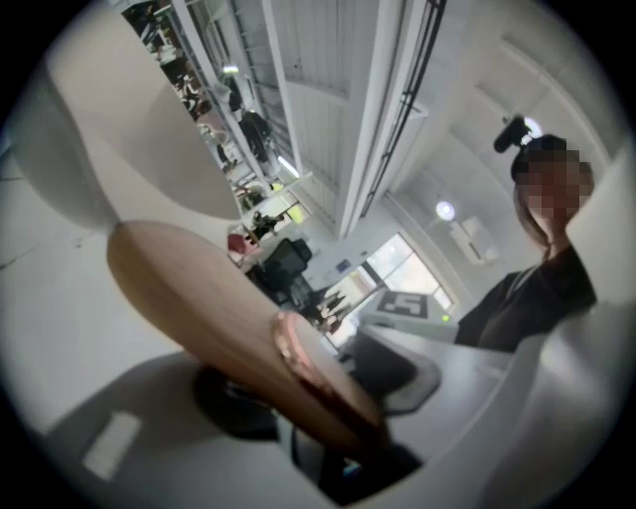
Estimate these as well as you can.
The surface at (262, 278) lies at roughly 1.64m from the camera.
From the lens, the surface at (366, 161) is about 1.94m away.
Relative to the camera, the surface at (396, 212) sits at a depth of 4.93m.
Of the surface at (339, 340) and the surface at (304, 143), the more remote from the camera is the surface at (339, 340).
The range from the camera to the surface at (322, 166) is 3.04m.
The distance from the surface at (437, 224) to the surface at (304, 143) is 4.94m.
The photo places the surface at (437, 224) at a depth of 4.39m.
